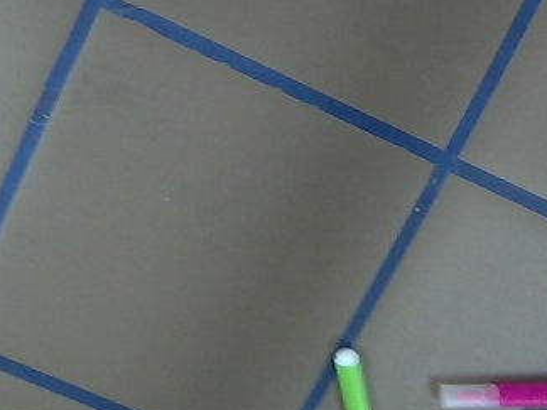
depth to the spot at 416,135 (millimetres) = 490
lens-to-spot at 438,318 distance (millimetres) = 522
Euclidean distance the spot at 510,183 to the spot at 277,140 (millimetres) = 149
range the spot at 495,230 to the spot at 345,31 (millimetres) = 159
the spot at 115,142 depth from viewpoint (millimetres) = 473
the spot at 345,31 range from camera (millimetres) = 469
estimated depth of the spot at 277,140 (millimetres) = 482
the spot at 416,135 distance from the spot at 438,318 (millimetres) = 121
